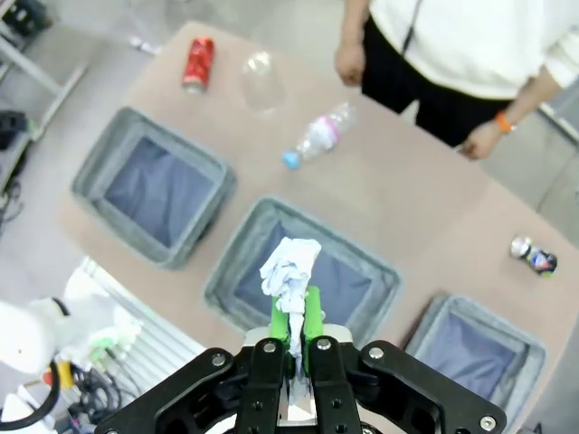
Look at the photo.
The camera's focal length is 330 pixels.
<question>Give the depth of point (262, 320) relative to the camera. I need it in cm.</question>
<answer>59.1 cm</answer>
<question>I'm trying to figure out if point (522, 152) or point (450, 297) is closer to the camera. Which?</question>
<answer>point (450, 297)</answer>
<question>Find which of point (146, 17) and point (250, 228) lies farther from the camera.</question>
<answer>point (146, 17)</answer>
<question>How far from the camera would you say point (413, 401) is (cm)?</question>
<answer>8.3 cm</answer>
<question>What's the camera depth reading for point (362, 299) (cm)?</question>
<answer>58.4 cm</answer>
<question>Using depth, how far is point (250, 228) from point (522, 152) (cm)?</question>
<answer>172.7 cm</answer>
<question>Straight-line distance, point (262, 320) to point (413, 401) (cm)?</question>
<answer>53.0 cm</answer>
<question>How far is it from point (146, 17) over to point (362, 299) (cm)?</question>
<answer>215.2 cm</answer>
